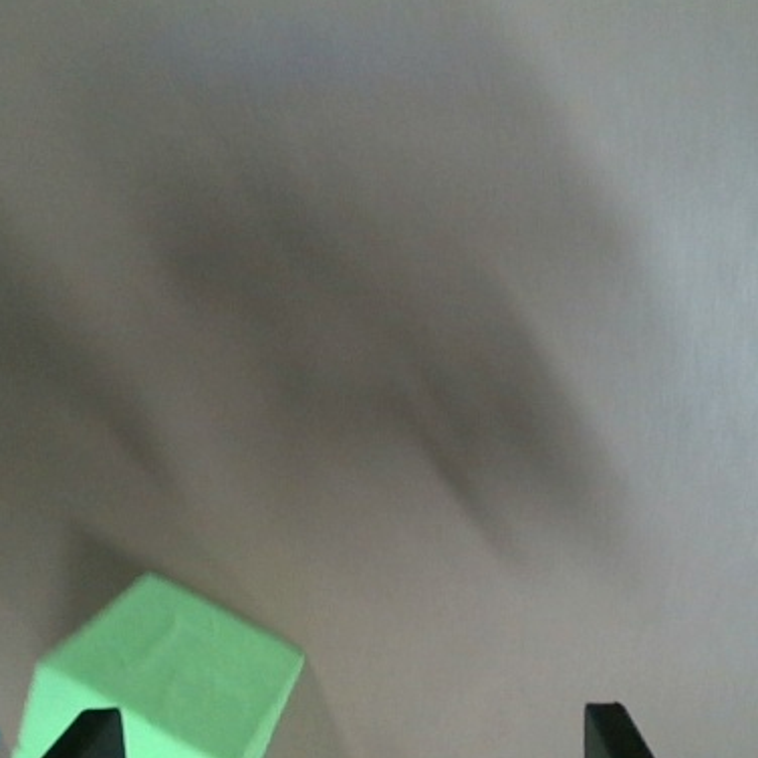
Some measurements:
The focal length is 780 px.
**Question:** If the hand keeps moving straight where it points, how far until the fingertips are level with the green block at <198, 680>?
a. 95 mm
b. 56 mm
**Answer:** b

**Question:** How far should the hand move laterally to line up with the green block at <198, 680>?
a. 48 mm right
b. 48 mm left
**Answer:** b

